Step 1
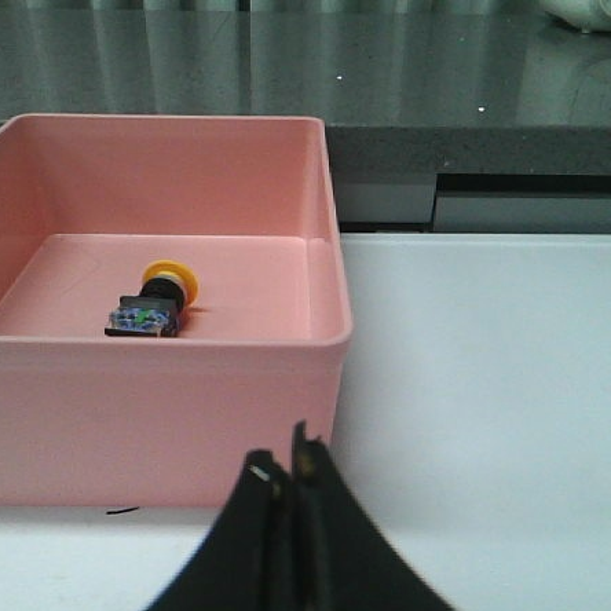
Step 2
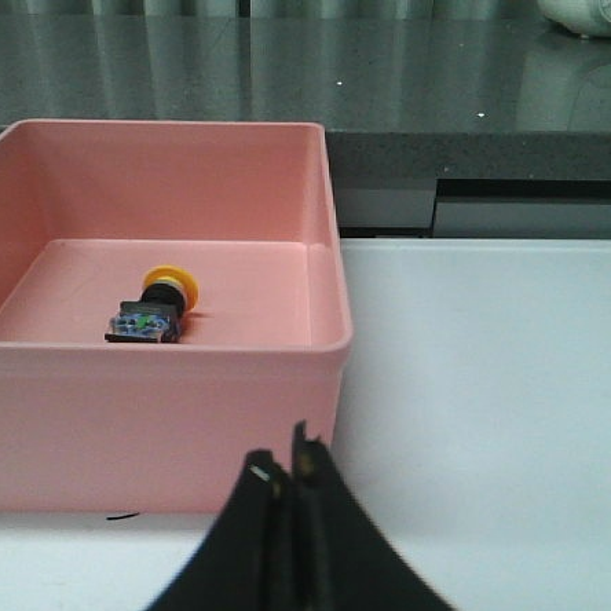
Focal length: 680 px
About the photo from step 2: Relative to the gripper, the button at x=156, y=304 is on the left.
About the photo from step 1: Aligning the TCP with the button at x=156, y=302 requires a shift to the left.
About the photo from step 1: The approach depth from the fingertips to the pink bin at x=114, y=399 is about 6.0 inches.
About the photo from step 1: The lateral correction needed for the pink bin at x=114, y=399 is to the left.
